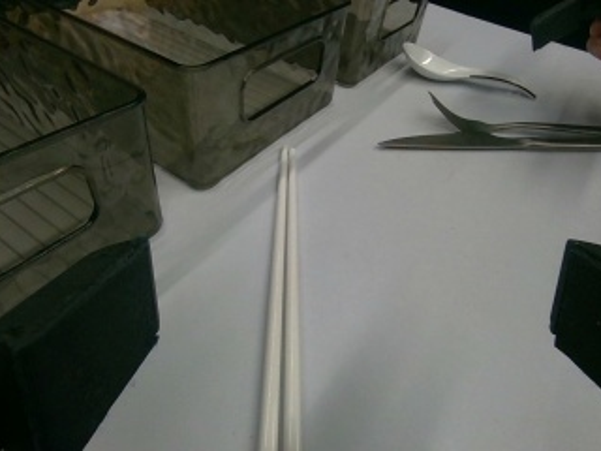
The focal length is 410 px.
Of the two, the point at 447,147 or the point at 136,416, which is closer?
the point at 136,416

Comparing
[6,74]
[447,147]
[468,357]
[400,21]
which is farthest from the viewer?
[400,21]

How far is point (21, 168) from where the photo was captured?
14.1 centimetres

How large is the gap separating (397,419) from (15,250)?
0.19m

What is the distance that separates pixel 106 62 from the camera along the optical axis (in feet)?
0.72

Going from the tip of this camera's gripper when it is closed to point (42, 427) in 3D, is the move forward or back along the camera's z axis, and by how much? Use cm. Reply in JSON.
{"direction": "back", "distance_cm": 5.5}

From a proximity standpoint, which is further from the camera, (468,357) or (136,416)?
(468,357)

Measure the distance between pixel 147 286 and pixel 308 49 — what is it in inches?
9.13

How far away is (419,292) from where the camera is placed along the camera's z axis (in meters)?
0.21

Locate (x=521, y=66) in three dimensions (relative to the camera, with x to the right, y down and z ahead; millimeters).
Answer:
(232, -167, 415)

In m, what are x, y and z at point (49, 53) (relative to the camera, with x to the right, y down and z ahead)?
(-0.118, -0.081, 0.195)

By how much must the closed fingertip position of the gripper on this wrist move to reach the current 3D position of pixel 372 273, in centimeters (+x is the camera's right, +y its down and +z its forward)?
(2.3, 1.9, 10.1)

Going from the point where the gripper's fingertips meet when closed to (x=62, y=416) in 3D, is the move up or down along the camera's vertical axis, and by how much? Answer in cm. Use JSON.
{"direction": "down", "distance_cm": 2.2}

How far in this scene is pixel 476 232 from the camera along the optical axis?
24.1 centimetres

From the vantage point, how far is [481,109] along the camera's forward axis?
34.5cm

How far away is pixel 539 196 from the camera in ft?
0.89

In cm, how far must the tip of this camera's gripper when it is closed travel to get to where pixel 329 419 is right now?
8.6

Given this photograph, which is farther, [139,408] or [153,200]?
[153,200]

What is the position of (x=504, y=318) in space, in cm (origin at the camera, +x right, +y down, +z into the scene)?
(10.3, 4.7, 20.1)

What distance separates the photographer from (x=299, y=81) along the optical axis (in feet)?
0.95

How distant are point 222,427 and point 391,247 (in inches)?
4.95

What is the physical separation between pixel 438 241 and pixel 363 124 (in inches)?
4.71

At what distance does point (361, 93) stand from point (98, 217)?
24.1 cm

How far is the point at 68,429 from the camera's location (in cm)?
6.2

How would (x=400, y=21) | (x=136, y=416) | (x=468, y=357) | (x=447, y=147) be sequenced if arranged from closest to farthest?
(x=136, y=416), (x=468, y=357), (x=447, y=147), (x=400, y=21)

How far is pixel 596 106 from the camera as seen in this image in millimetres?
372

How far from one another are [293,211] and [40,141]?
5.15 inches
